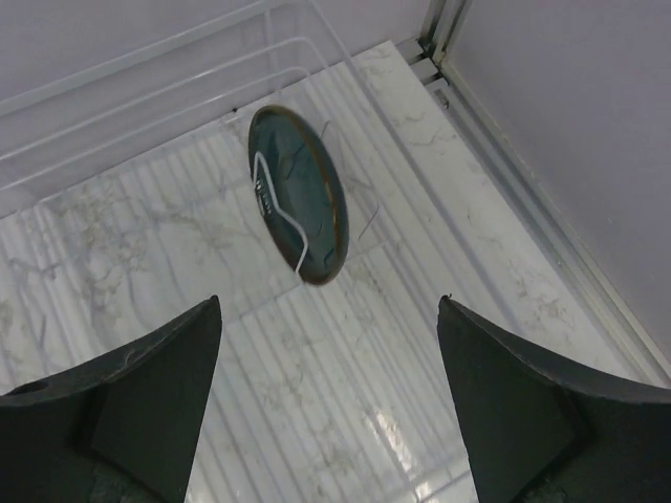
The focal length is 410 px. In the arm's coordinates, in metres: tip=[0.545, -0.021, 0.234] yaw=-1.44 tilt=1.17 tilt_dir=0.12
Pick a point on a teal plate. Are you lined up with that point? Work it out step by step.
Teal plate: pixel (298, 195)
Spot straight below the gripper: (324, 350)
Offset right in the picture ≈ -0.019 m
Offset up in the picture ≈ 0.100 m
Picture right, in the arm's axes = (cos(yaw), sin(yaw)) = (cos(-1.44), sin(-1.44)) = (0.130, -0.991)
Picture up, in the arm's axes = (-sin(yaw), cos(yaw)) = (0.991, 0.130)
Move = offset right × picture right + offset up × picture up = -0.019 × (0.130, -0.991) + 0.100 × (0.991, 0.130) = (0.097, 0.032) m
New position = tip + move = (0.545, -0.021) + (0.097, 0.032) = (0.642, 0.011) m
Length of the move = √(0.097² + 0.032²) = 0.102 m
Lined up (within 0.02 m)? 0.102 ≥ 0.02, so no
